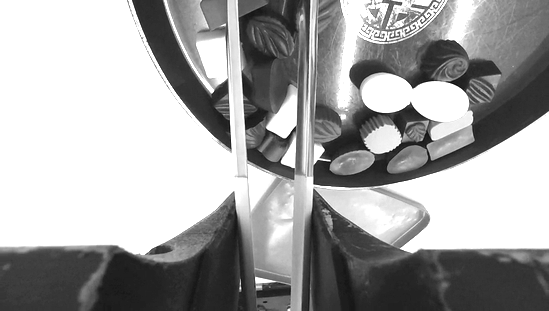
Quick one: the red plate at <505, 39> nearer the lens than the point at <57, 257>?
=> No
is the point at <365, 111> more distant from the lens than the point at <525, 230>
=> No
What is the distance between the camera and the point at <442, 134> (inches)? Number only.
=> 8.6
